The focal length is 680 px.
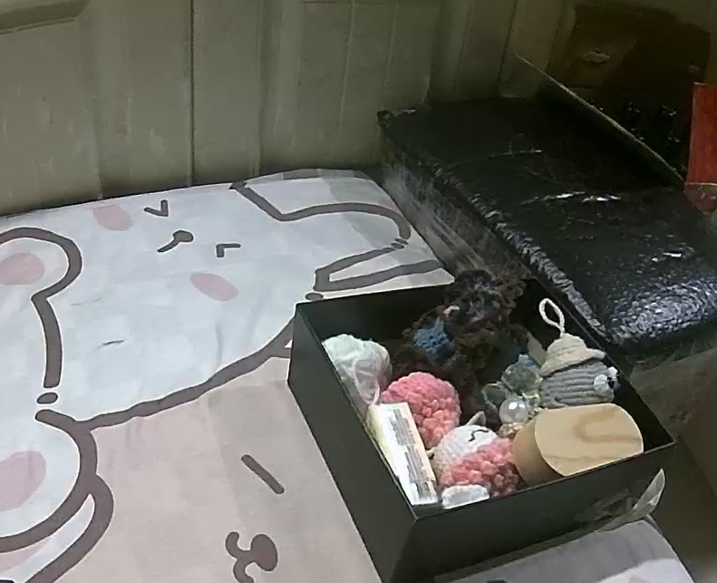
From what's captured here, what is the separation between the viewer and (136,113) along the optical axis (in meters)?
0.588

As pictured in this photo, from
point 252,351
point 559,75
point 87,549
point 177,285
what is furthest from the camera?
point 559,75

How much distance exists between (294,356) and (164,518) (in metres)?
0.140

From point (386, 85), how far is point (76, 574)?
1.816 feet

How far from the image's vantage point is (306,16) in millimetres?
603

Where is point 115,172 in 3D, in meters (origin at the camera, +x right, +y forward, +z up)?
(-0.227, 0.615, 0.121)

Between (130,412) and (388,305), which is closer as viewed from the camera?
(130,412)

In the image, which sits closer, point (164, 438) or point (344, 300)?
point (164, 438)

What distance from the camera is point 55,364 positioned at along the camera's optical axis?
0.449 m

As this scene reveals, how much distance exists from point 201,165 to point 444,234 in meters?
0.246

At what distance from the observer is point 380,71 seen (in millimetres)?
677

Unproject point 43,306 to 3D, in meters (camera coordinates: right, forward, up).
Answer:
(-0.248, 0.496, -0.006)

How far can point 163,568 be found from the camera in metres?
0.337

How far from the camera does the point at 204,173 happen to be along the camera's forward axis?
66.1 centimetres

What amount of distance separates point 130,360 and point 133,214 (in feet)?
0.630

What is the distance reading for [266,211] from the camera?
0.640 m

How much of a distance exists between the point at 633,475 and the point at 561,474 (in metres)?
0.069

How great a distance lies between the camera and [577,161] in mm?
635

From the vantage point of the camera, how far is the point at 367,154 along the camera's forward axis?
0.737 metres

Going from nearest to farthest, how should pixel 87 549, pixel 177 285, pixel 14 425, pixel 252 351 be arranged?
1. pixel 87 549
2. pixel 14 425
3. pixel 252 351
4. pixel 177 285

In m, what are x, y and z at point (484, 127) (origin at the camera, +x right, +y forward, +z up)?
(0.129, 0.665, 0.168)

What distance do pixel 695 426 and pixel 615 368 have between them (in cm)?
36.0

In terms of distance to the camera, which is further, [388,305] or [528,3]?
[528,3]
